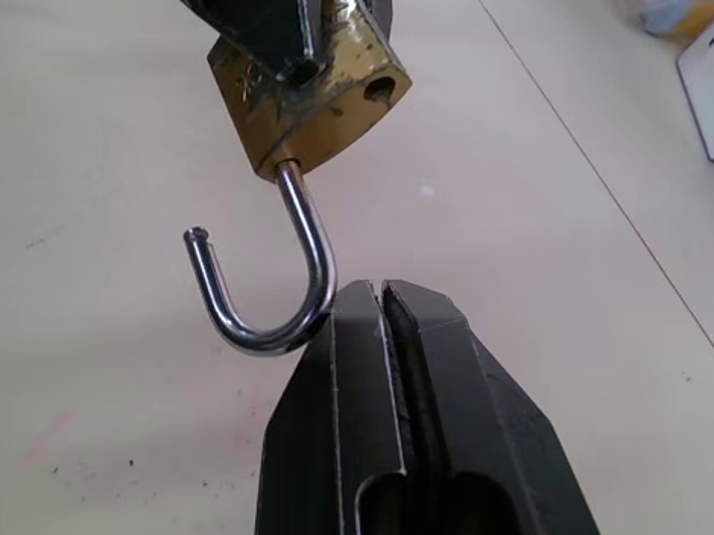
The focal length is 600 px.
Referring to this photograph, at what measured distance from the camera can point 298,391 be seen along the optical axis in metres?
0.069

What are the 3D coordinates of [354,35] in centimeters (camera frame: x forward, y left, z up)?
(8.5, 0.0, 3.2)

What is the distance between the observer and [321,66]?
83 millimetres

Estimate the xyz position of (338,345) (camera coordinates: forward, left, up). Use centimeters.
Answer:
(7.5, 0.2, -1.0)

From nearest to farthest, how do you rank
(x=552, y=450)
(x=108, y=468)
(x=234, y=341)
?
(x=552, y=450)
(x=234, y=341)
(x=108, y=468)

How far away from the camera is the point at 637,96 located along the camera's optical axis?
33.3cm

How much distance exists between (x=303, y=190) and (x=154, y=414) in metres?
0.097

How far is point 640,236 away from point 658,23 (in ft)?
0.545

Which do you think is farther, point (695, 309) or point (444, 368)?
point (695, 309)

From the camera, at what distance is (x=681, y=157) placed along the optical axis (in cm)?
31.4

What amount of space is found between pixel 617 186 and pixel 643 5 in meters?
0.146

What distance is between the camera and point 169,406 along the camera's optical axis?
16.0 centimetres

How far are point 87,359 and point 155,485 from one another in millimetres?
40

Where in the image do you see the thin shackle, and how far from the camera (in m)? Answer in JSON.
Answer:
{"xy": [284, 338], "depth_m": 0.079}

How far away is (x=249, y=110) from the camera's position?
0.091 metres

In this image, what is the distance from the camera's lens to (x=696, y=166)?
1.029 feet

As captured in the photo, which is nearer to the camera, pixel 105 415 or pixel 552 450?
pixel 552 450

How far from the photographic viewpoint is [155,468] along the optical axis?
0.493ft
